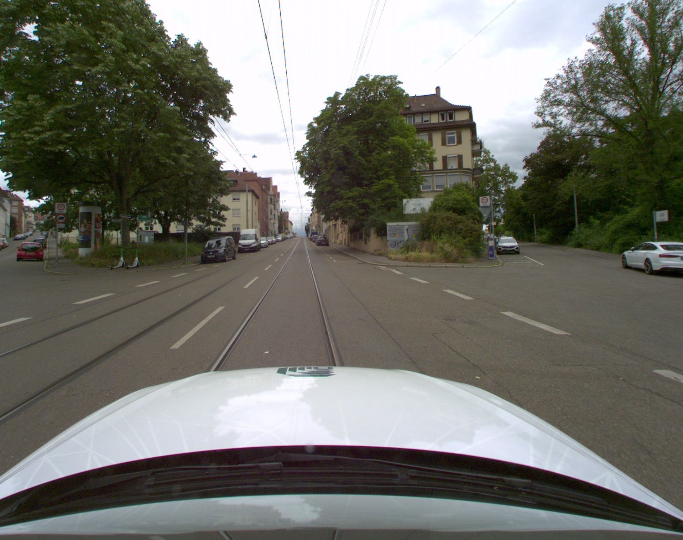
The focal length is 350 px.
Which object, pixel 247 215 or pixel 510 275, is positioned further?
pixel 247 215

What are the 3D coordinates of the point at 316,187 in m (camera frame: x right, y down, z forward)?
(-2.98, -8.89, 37.06)

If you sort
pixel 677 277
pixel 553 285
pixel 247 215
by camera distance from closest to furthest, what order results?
pixel 553 285
pixel 677 277
pixel 247 215

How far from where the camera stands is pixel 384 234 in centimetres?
2905

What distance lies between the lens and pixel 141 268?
700 inches

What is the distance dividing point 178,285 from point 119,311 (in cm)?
417

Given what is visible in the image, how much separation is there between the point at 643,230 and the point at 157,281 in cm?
3893

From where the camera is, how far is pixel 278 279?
42.1 feet

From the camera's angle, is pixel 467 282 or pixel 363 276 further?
pixel 363 276

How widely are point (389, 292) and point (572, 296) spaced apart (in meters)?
4.55

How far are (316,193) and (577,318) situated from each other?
108 feet

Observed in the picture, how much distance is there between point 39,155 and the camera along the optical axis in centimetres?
1439

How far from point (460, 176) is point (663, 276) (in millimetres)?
29328

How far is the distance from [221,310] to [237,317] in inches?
29.5

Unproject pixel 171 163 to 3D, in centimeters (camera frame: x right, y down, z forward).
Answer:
(-821, -505, 1538)

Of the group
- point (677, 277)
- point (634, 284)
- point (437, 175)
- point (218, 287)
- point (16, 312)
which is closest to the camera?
point (16, 312)

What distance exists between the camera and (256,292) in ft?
32.0

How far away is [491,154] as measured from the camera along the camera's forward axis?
66147 millimetres

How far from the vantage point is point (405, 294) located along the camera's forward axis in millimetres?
9732

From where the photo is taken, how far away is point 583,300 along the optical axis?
915cm

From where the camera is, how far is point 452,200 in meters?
26.9

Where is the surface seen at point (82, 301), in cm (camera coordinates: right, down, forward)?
(-676, 82, 835)

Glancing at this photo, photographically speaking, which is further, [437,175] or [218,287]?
[437,175]
